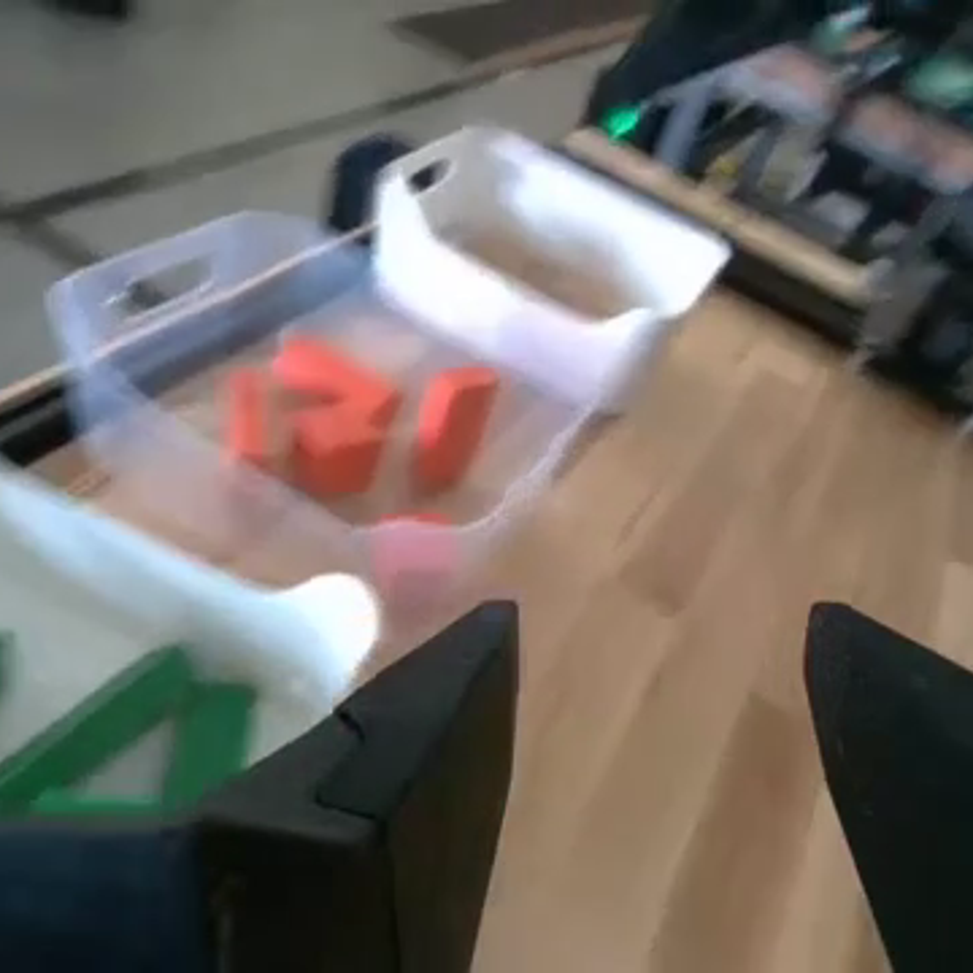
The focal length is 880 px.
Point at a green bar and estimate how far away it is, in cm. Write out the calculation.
Location: (209, 744)
Edges: (173, 738), (247, 754)
Size in the image = sqrt((247 - 173)^2 + (754 - 738)^2) = 76 px
Real size: about 2.5 cm
Depth = focal length * real size / size in the image = 880 * 2.5 / 76 = 28.9 cm
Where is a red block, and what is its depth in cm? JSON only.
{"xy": [458, 406], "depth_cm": 41.4}
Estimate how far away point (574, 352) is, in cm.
52.4
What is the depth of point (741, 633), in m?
0.445
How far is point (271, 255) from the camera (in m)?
0.444
